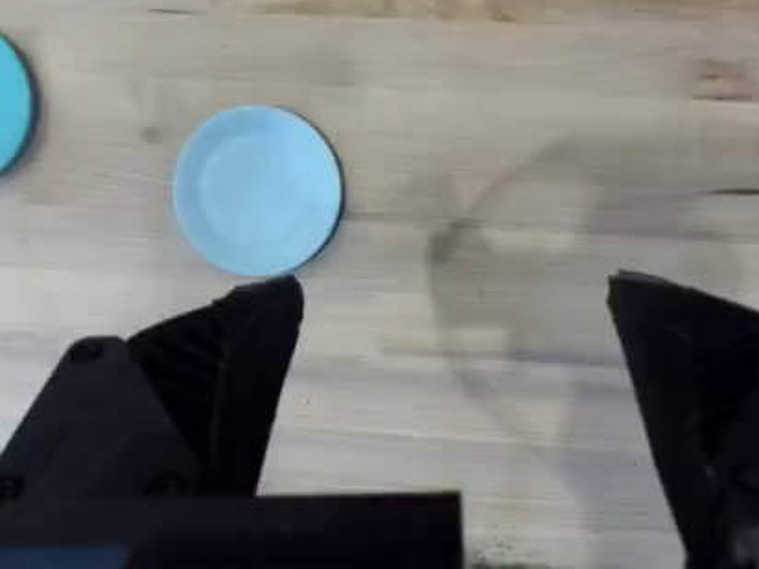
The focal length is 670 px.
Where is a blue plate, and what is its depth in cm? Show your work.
Pixel: (260, 181)
Opposite edges: (174, 191), (341, 191)
Size in the image = 341 − 174 = 167 px
True size ≈ 11.6 cm
Depth = focal length × true size ÷ size in the image = 670 × 11.6 ÷ 167 = 46.5 cm
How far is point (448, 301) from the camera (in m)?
0.455
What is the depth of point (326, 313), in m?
0.461
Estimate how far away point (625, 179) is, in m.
0.443
